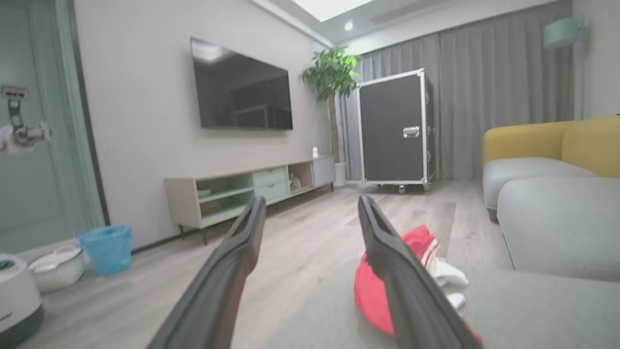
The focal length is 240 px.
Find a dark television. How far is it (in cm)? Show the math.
Position in the image: (242, 85)
Edges: (241, 128), (242, 54)
Span in the image = sqrt((242 - 241)**2 + (128 - 54)**2) = 74 px
Physical span ~ 71.5 cm
Depth = focal length * physical span / span in the image = 240 * 71.5 / 74 = 231.9 cm
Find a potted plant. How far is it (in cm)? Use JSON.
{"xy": [328, 76], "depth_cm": 320.3}
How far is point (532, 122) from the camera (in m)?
2.83
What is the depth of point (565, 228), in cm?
63.1
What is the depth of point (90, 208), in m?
1.50
